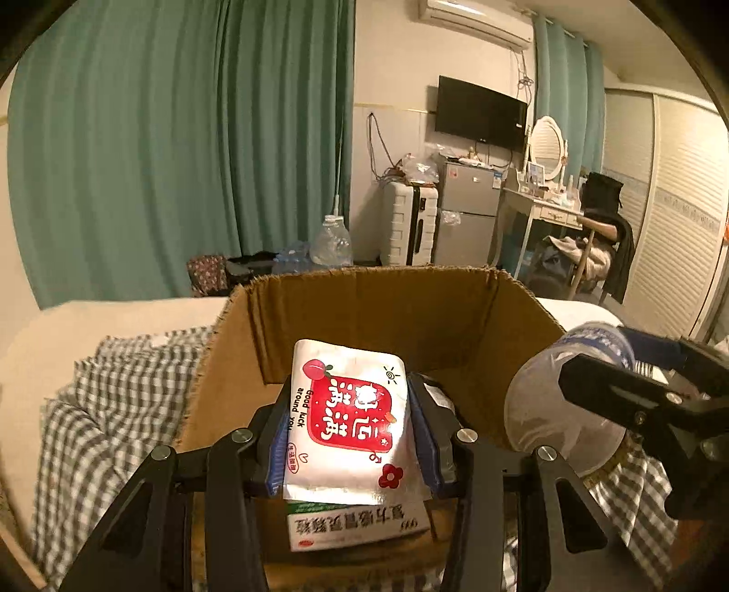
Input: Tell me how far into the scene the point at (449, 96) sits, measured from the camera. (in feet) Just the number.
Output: 4.5
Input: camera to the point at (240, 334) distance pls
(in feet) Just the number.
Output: 0.7
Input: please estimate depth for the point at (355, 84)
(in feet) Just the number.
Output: 4.5
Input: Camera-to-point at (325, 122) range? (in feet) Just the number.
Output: 5.0
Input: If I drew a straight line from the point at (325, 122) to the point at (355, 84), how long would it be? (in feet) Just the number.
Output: 1.1
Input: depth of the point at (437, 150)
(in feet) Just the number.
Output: 5.2
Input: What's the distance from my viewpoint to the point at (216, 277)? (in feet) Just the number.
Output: 4.9
